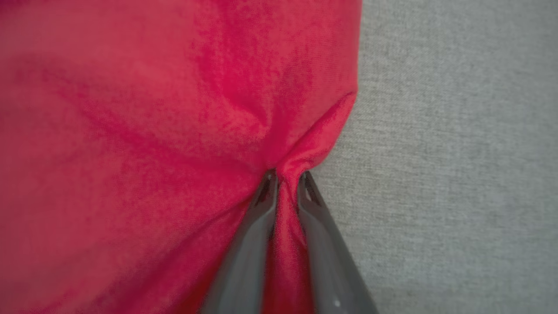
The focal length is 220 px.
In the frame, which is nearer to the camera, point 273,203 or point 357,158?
point 273,203

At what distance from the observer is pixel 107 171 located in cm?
8.9

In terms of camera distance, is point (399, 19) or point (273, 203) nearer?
point (273, 203)

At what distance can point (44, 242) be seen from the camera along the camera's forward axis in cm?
8.0

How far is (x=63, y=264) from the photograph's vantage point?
0.081 m

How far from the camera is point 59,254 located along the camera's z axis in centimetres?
8.1

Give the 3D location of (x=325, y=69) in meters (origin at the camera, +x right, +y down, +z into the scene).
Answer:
(0.021, -0.038, 0.094)

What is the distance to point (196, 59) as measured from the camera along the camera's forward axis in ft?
0.321

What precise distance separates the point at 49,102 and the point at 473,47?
0.209m

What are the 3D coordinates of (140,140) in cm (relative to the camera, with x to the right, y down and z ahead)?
(-5.9, -0.7, 9.1)

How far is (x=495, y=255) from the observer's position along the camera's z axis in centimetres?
9.5

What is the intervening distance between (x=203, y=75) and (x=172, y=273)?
84 millimetres

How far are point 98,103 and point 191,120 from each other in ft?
0.136

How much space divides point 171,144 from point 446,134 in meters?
0.126

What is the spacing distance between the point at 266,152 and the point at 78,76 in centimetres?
8.8

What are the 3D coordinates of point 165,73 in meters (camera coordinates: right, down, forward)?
(-0.050, -0.036, 0.094)

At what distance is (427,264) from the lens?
93 millimetres

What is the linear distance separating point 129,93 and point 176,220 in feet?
0.189

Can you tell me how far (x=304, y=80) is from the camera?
0.307 feet

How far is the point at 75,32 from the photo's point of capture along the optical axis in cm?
9.2
